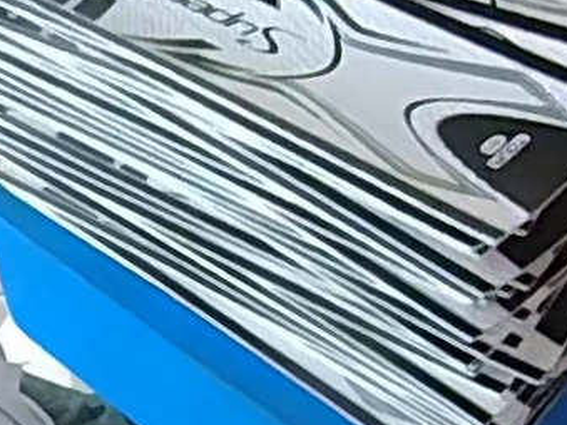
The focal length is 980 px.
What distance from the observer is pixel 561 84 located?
365mm

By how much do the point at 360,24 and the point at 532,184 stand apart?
0.345 feet

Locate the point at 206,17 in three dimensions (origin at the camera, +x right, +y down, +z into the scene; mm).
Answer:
(-32, -78, 402)

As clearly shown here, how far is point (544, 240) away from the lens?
33.9cm

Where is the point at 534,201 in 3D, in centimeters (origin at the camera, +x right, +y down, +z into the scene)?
(7.8, -0.3, 32.3)

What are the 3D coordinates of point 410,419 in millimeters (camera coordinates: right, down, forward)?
(49, 81, 388)

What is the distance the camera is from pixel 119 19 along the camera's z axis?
40.2cm

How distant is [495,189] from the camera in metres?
0.325

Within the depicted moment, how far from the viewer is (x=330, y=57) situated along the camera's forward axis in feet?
1.259

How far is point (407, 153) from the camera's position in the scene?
341mm

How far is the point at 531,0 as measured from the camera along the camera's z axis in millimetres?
550

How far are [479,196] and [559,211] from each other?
3.7 cm

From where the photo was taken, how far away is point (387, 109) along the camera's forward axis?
0.359 metres

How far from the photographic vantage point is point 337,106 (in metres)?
0.362

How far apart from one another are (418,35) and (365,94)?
40 mm

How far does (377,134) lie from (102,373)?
0.766 ft

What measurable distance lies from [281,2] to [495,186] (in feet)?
0.428
